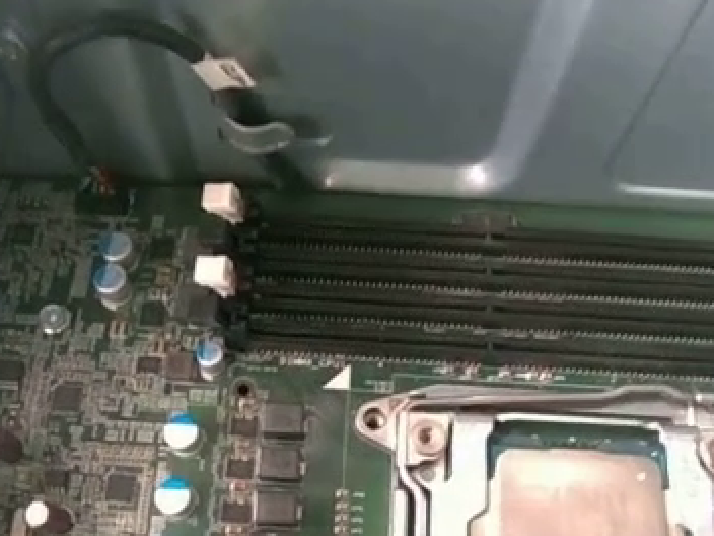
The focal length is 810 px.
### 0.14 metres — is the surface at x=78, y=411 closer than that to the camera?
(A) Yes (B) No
(B) No

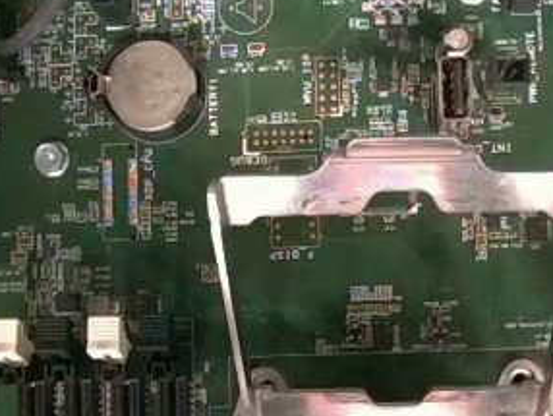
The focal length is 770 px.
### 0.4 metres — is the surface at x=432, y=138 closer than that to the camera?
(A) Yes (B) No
(A) Yes

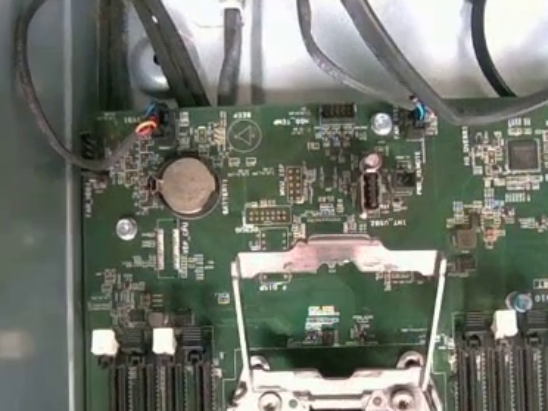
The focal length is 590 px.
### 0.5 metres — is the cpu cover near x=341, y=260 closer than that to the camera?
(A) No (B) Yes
(B) Yes

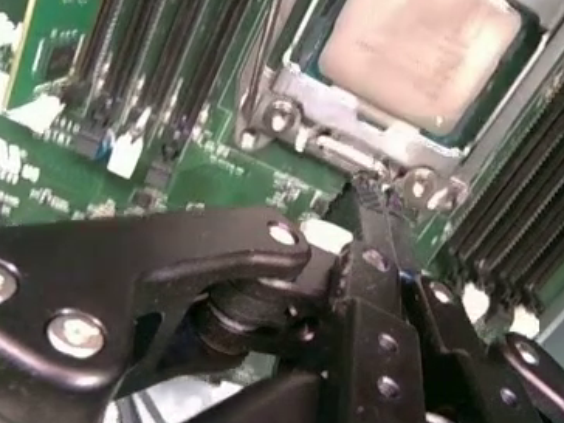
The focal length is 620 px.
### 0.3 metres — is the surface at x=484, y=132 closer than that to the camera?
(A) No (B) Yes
(B) Yes

